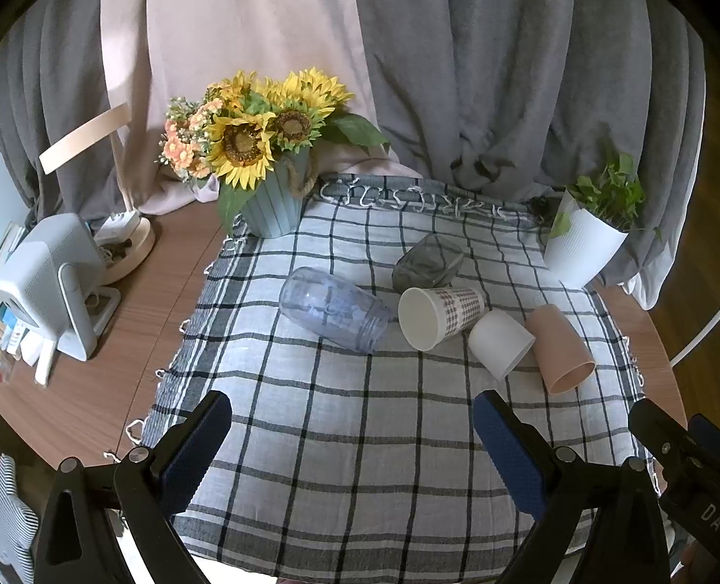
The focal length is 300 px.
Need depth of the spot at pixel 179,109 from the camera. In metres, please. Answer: 0.265 metres
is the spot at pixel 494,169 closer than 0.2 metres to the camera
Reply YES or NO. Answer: NO
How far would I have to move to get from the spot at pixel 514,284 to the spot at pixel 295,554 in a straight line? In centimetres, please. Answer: 48.1 centimetres
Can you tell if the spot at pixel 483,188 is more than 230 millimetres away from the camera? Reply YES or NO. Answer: YES
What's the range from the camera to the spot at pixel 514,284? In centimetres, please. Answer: 44.3 centimetres
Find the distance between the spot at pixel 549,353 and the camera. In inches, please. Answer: 11.9 inches
